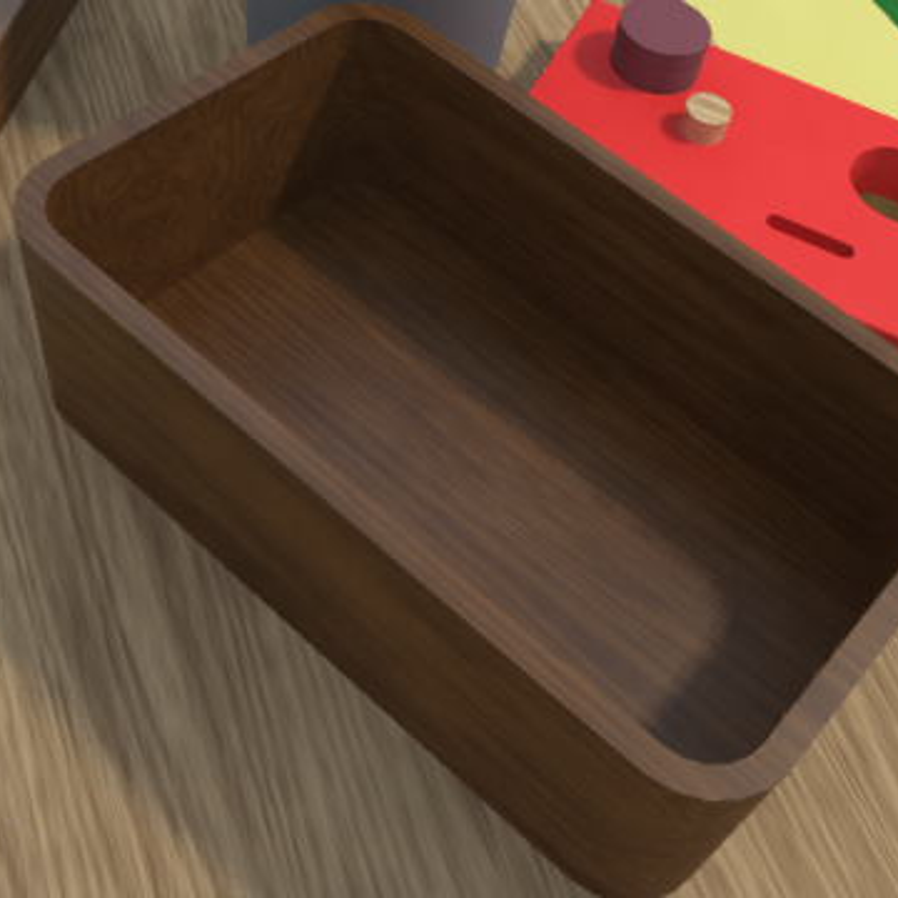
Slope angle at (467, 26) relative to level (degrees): 86
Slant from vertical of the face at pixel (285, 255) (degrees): 90
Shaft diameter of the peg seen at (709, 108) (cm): 1.4
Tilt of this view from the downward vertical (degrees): 36
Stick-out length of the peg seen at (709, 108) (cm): 0.8
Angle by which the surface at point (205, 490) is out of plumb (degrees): 0
